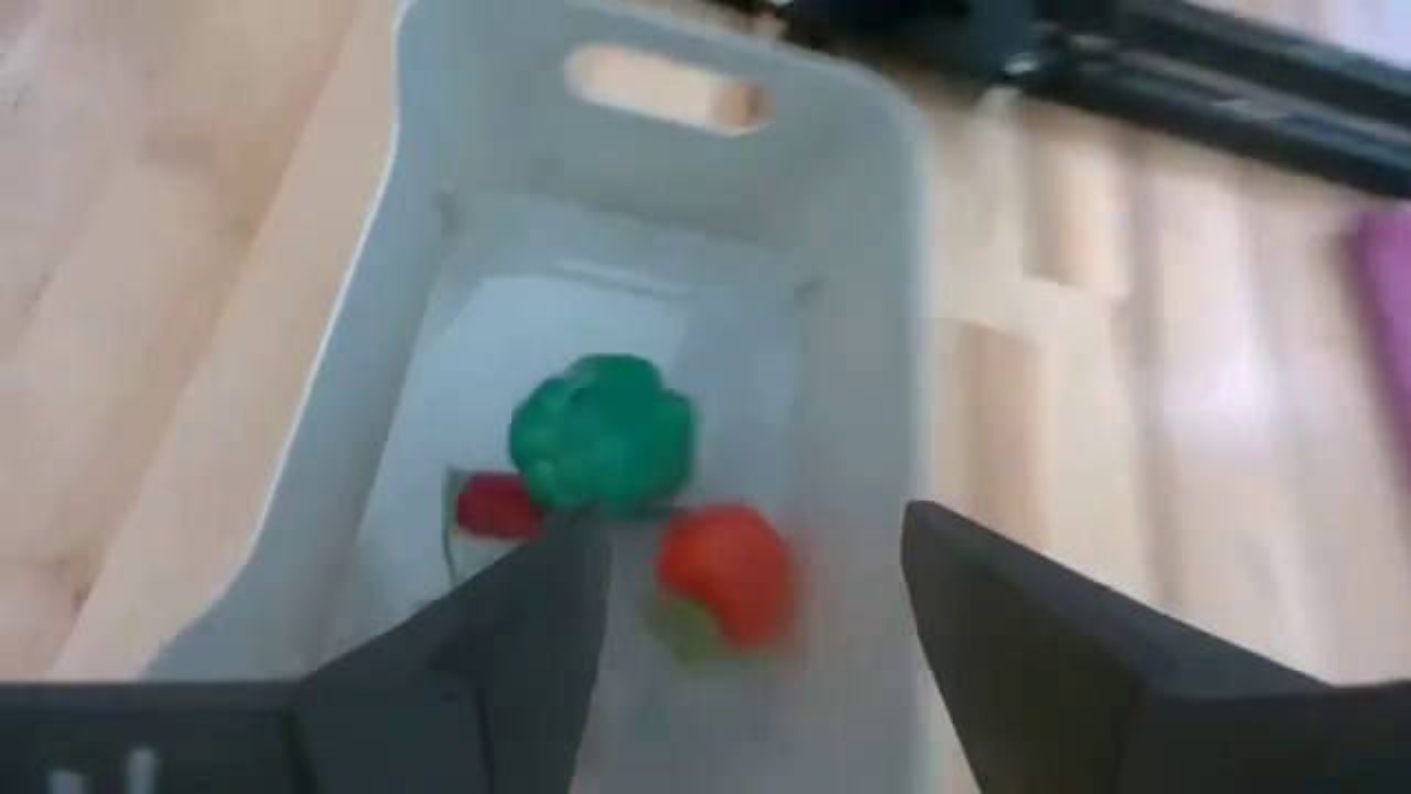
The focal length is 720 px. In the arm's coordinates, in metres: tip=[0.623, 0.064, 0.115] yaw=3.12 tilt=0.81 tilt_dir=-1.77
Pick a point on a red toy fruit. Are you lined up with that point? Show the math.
Red toy fruit: pixel (728, 561)
Spot straight below the gripper: (683, 605)
Error right in the picture: about 0.010 m
Error up in the picture: about 0.010 m
Picture right, in the arm's axes = (cos(yaw), sin(yaw)) = (cos(3.12), sin(3.12)) = (-1.000, 0.022)
Picture up, in the arm's axes = (-sin(yaw), cos(yaw)) = (-0.022, -1.000)
Move = error right * picture right + error up * picture up = 0.010 * (-1.000, 0.022) + 0.010 * (-0.022, -1.000) = (-0.010, -0.010) m
New position = tip + move = (0.623, 0.064) + (-0.010, -0.010) = (0.613, 0.054) m
Length of the move = sqrt((-0.010)^2 + (-0.010)^2) = 0.014 m
Lined up (within 0.02 m)? 0.014 < 0.02, so yes
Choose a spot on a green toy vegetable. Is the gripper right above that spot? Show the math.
Green toy vegetable: pixel (600, 431)
Spot straight below the gripper: (683, 605)
Error right in the picture: about -0.025 m
Error up in the picture: about 0.038 m
Picture right, in the arm's axes = (cos(yaw), sin(yaw)) = (cos(3.12), sin(3.12)) = (-1.000, 0.022)
Picture up, in the arm's axes = (-sin(yaw), cos(yaw)) = (-0.022, -1.000)
Move = error right * picture right + error up * picture up = -0.025 * (-1.000, 0.022) + 0.038 * (-0.022, -1.000) = (0.024, -0.039) m
New position = tip + move = (0.623, 0.064) + (0.024, -0.039) = (0.647, 0.025) m
Length of the move = sqrt(0.024^2 + (-0.039)^2) = 0.046 m
Lined up (within 0.02 m)? 0.046 >= 0.02, so no
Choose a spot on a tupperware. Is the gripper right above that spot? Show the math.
Tupperware: pixel (871, 265)
Spot straight below the gripper: (683, 605)
Error right in the picture: about 0.049 m
Error up in the picture: about 0.092 m
Picture right, in the arm's axes = (cos(yaw), sin(yaw)) = (cos(3.12), sin(3.12)) = (-1.000, 0.022)
Picture up, in the arm's axes = (-sin(yaw), cos(yaw)) = (-0.022, -1.000)
Move = error right * picture right + error up * picture up = 0.049 * (-1.000, 0.022) + 0.092 * (-0.022, -1.000) = (-0.051, -0.091) m
New position = tip + move = (0.623, 0.064) + (-0.051, -0.091) = (0.572, -0.027) m
Length of the move = sqrt((-0.051)^2 + (-0.091)^2) = 0.104 m
Lined up (within 0.02 m)? 0.104 >= 0.02, so no
